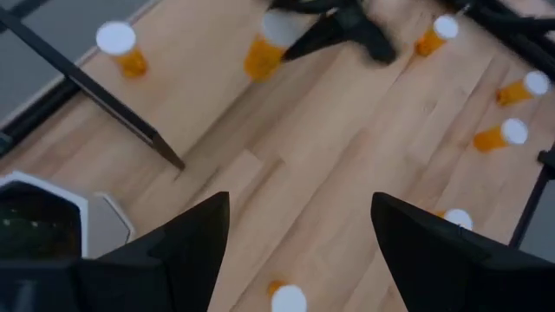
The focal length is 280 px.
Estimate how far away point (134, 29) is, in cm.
41.9
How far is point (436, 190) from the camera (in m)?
0.496
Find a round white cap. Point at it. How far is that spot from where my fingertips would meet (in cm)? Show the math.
Where the fingertips would meet: at (305, 207), depth ≈ 11.0 cm
Round white cap: at (116, 37), depth ≈ 34.4 cm
Ahead = object depth - fingertip depth = 34.4 - 11.0 = 23.4 cm
Right of the fingertips ≈ -21.1 cm
Down from the fingertips ≈ -16.9 cm
Straight-line distance = √(ahead² + right² + down²) = √(23.4² + (-21.1)² + (-16.9)²) = 35.8 cm
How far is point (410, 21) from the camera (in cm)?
57.2
